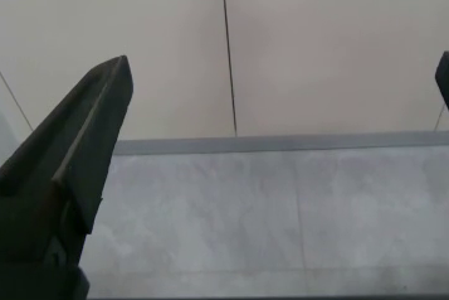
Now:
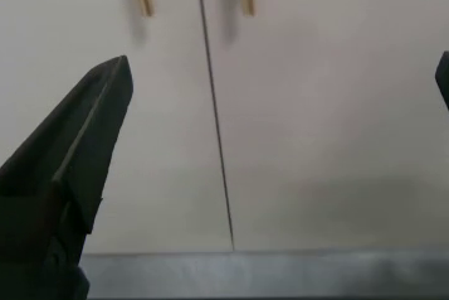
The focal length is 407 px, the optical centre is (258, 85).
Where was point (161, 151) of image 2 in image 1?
[184, 32]
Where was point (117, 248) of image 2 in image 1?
[145, 129]
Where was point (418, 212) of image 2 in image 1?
[373, 98]
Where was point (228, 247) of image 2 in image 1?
[231, 133]
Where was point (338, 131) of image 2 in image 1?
[308, 17]
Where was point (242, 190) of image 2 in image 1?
[240, 71]
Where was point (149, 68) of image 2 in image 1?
out of view
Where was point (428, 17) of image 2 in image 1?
out of view
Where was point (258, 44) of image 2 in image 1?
out of view
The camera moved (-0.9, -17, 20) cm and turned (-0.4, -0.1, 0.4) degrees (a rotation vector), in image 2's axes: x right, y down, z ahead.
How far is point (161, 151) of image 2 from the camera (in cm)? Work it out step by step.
Same point in image 1: (184, 32)
Lens distortion: small
Without the rotation = (184, 32) rotated by (0.4, 0.1, -0.4) degrees = (184, 30)
Shift in y = 30 - 151 = -121 px
Pixels from centre = 30 - 85 = -55 px
Depth = (focal length * move down - pixels from centre * move ahead) / shift = (407 * (-17) - (-55) * 20) / (-121) = (-6919 - (-1100)) / (-121) = -5819 / (-121) = 48.1 cm
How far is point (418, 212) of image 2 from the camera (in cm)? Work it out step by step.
Same point in image 1: (373, 98)
Lens distortion: small
Without the rotation = (373, 98) rotated by (0.4, 0.1, -0.4) degrees = (374, 94)
Shift in y = 94 - 212 = -118 px
Pixels from centre = 94 - 85 = 9 px
Depth = (focal length * move down - pixels from centre * move ahead) / shift = (407 * (-17) - 9 * 20) / (-118) = (-6919 - 180) / (-118) = -7099 / (-118) = 60.2 cm
